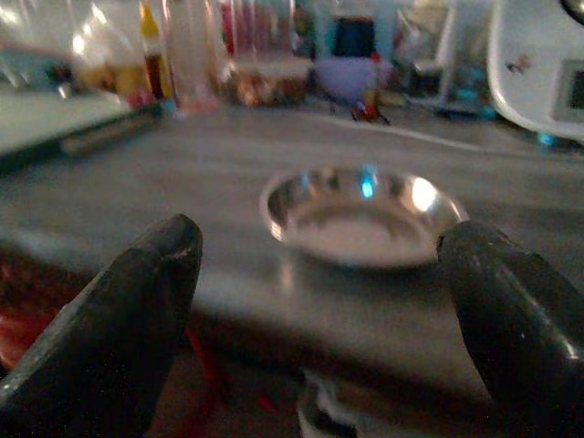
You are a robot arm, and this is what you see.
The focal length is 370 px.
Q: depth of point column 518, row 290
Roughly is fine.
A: 7 cm.
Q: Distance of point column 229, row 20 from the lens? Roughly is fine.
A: 67 cm.
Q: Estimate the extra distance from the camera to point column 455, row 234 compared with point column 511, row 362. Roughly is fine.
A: 2 cm.
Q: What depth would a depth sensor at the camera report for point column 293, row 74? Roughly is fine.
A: 65 cm.
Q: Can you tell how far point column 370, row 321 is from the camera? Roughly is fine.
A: 20 cm.
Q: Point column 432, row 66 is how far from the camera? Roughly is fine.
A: 57 cm.
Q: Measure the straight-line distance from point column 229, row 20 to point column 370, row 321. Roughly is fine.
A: 64 cm.
